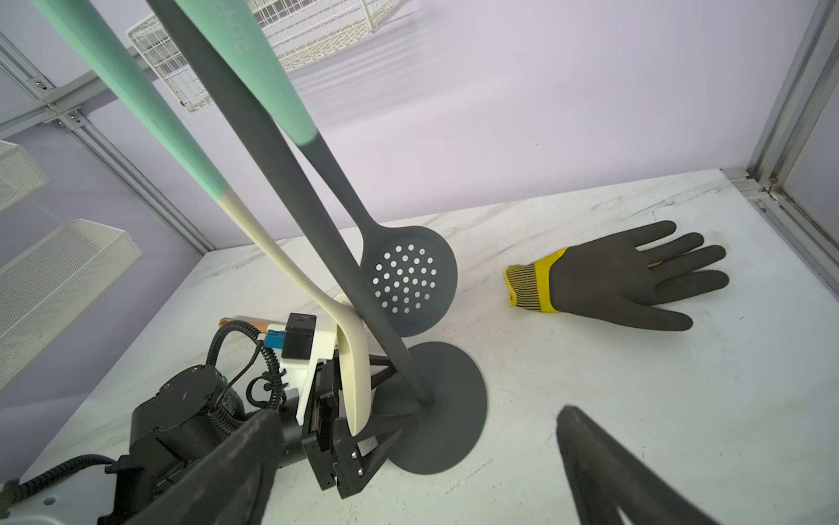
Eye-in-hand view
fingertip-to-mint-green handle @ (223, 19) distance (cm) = 14.9
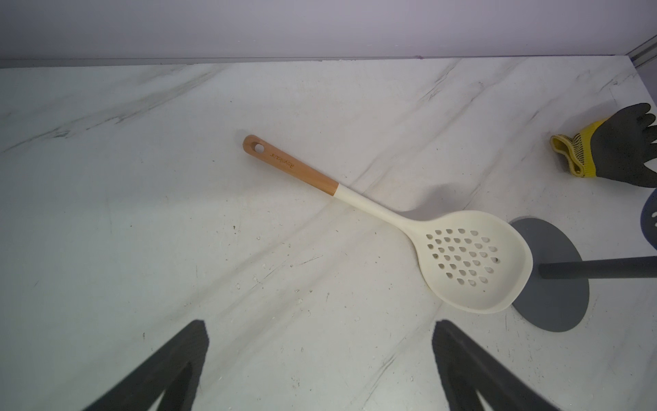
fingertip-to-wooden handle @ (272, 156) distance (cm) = 21.7
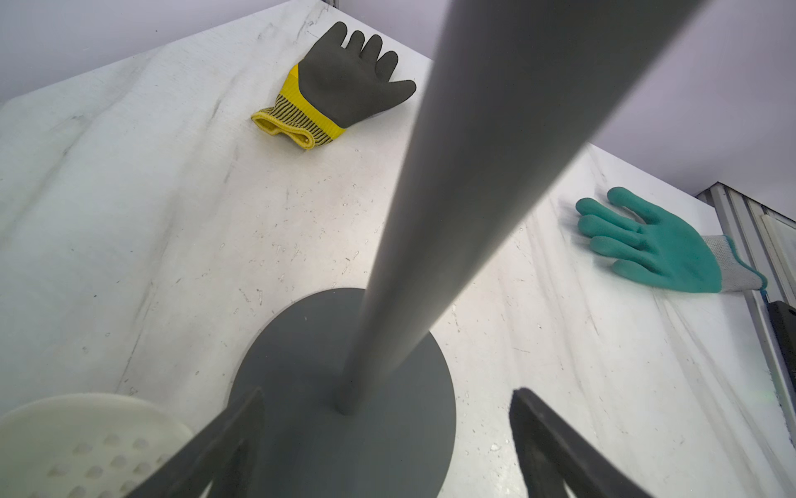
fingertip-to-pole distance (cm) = 9.6
